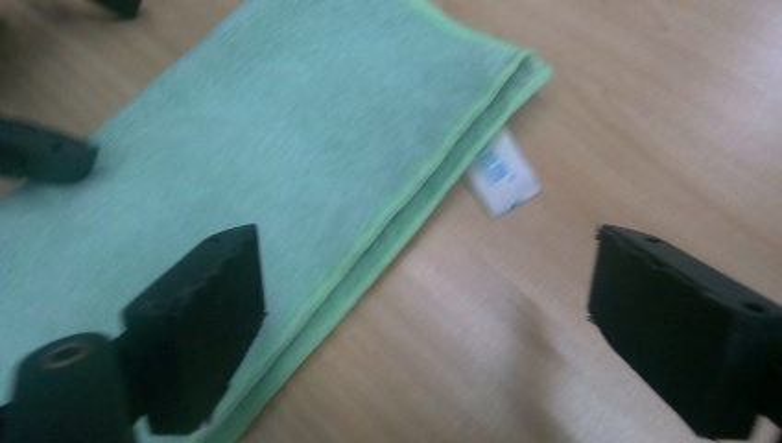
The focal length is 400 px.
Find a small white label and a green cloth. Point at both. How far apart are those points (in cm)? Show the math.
Small white label: at (500, 174), depth ≈ 14.4 cm
Green cloth: at (310, 130), depth ≈ 15.0 cm
Difference in the image plane ≈ 7.2 cm
Depth difference = 15.0 − 14.4 = 0.6 cm
Straight-line distance = √(difference in the image plane² + depth difference²) = √(7.2² + 0.6²) = 7.2 cm
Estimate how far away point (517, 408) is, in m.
0.12
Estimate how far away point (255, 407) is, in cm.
11.6
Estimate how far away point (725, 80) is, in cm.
16.2
